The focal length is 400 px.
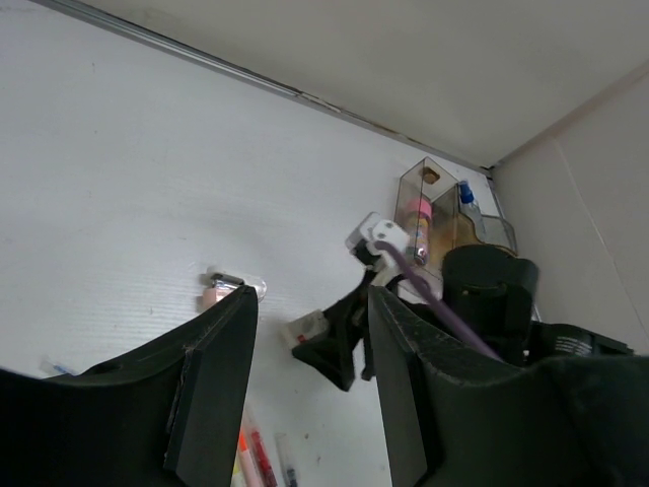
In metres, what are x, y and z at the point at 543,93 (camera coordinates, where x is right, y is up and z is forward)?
(0.422, 0.304, 0.769)

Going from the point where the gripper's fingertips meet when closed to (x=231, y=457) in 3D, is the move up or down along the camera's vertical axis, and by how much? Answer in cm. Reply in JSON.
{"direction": "down", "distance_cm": 4.2}

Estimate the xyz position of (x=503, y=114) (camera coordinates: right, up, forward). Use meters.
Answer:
(0.362, 0.278, 0.810)

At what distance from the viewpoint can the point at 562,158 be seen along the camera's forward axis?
86.5 centimetres

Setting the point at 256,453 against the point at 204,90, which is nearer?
the point at 256,453

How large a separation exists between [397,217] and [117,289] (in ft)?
1.45

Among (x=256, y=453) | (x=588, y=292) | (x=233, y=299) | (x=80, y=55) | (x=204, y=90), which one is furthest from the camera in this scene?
(x=588, y=292)

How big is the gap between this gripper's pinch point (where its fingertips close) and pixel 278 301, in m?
0.33

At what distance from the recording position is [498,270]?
0.30 m

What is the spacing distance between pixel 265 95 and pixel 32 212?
0.37 meters

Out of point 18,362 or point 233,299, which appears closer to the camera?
point 233,299

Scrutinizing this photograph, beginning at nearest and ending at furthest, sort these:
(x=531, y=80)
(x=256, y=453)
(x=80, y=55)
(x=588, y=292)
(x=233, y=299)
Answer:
(x=233, y=299), (x=256, y=453), (x=80, y=55), (x=531, y=80), (x=588, y=292)

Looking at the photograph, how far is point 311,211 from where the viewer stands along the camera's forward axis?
568 millimetres

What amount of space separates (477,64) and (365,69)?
197 millimetres

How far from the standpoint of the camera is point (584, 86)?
0.77 metres

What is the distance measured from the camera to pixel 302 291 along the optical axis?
19.73 inches

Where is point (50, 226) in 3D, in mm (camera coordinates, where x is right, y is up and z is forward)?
(-258, 21, 365)

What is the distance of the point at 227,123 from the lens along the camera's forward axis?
0.55m

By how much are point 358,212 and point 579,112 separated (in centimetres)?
57.6

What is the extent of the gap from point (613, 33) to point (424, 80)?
314mm

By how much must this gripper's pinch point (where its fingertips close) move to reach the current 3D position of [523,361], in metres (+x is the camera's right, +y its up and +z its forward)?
(0.160, -0.072, 0.160)

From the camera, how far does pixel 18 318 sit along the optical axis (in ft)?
1.06

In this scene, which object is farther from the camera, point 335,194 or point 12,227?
point 335,194

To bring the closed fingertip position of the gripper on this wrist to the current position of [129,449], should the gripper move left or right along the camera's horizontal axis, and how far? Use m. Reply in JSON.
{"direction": "left", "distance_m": 0.024}

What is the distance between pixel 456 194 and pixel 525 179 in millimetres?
345

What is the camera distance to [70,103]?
427mm

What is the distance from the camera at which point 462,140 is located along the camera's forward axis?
0.88 meters
